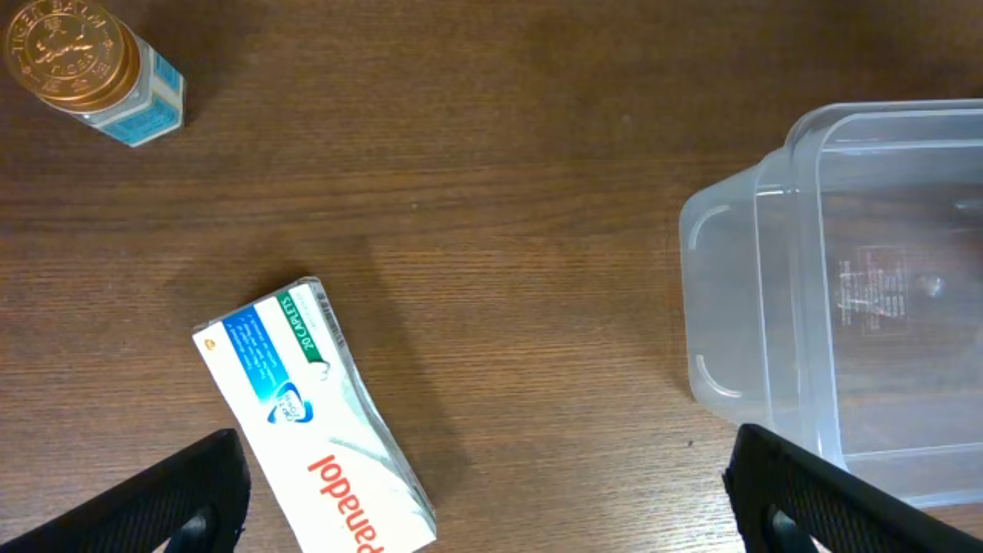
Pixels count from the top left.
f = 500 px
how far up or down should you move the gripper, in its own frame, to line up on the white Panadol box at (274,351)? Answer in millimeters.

Move 38 mm down.

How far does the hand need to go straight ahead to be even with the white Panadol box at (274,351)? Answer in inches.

That'd be 3.5 in.

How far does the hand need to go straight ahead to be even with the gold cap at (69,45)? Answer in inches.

That'd be 4.7 in.

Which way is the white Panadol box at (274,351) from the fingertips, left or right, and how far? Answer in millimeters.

About 84 mm to the left.

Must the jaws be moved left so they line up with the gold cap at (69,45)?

Yes

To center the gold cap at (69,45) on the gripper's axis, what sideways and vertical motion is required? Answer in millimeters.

Move the gripper 148 mm to the left and 69 mm up.

